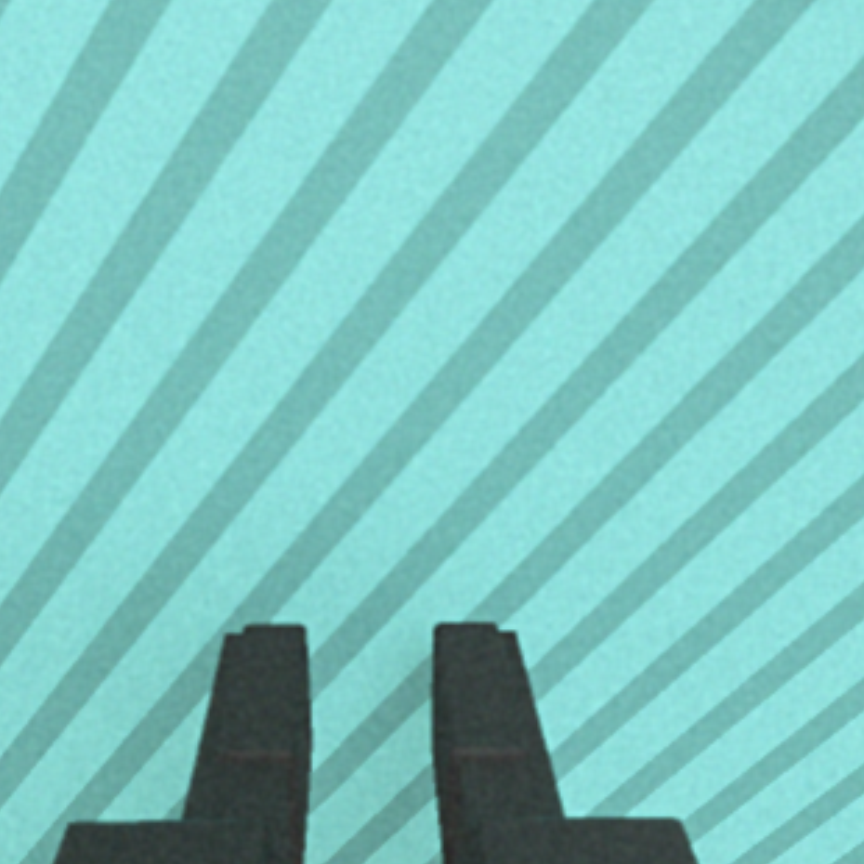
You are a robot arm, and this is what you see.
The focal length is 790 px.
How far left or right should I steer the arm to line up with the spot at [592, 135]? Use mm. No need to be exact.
My estimate is 28 millimetres right.
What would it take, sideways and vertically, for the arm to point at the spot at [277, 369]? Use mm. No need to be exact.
Roughly 13 millimetres left and 45 millimetres up.
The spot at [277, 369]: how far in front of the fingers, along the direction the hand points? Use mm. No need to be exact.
Something like 13 millimetres.
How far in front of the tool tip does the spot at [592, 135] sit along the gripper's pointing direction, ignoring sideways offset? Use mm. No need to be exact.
13 millimetres.
